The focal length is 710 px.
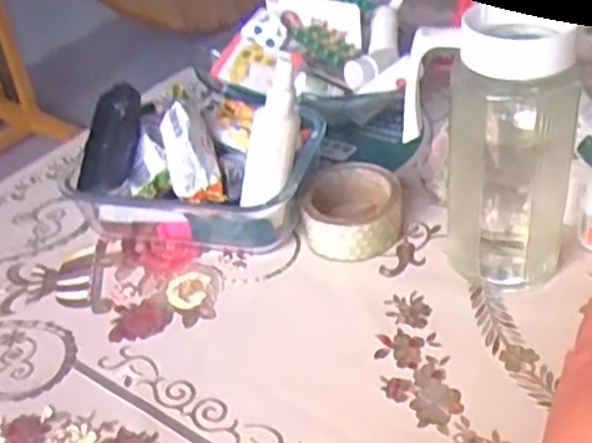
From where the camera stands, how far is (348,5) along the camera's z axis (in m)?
0.801

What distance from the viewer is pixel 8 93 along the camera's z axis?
1.853 metres

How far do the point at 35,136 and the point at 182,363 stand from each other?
1.465 m

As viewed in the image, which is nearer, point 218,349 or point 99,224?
point 218,349

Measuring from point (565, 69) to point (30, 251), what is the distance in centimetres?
47.9

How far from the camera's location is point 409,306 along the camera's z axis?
0.545 metres

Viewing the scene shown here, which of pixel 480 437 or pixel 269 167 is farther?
pixel 269 167

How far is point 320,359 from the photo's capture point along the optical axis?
516mm

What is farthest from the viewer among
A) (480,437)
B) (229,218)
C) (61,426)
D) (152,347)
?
(229,218)

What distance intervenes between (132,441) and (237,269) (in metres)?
0.175

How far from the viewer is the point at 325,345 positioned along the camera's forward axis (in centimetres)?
52.5

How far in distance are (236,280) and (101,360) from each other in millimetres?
123

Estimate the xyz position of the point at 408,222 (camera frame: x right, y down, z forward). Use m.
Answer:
(0.099, 0.001, 0.626)

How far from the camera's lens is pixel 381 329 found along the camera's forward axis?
528 mm

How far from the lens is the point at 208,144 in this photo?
0.603m

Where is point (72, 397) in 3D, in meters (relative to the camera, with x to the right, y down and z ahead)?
(-0.160, 0.127, 0.517)

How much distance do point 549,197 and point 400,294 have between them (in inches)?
5.26

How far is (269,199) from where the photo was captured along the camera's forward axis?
586 mm

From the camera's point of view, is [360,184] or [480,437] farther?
[360,184]

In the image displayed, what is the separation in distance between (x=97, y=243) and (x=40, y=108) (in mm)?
1283

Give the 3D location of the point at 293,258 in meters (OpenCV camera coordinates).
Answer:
(-0.002, 0.031, 0.607)

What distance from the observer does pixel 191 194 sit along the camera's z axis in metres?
0.601

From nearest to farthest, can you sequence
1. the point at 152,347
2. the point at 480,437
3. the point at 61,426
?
the point at 480,437 → the point at 61,426 → the point at 152,347
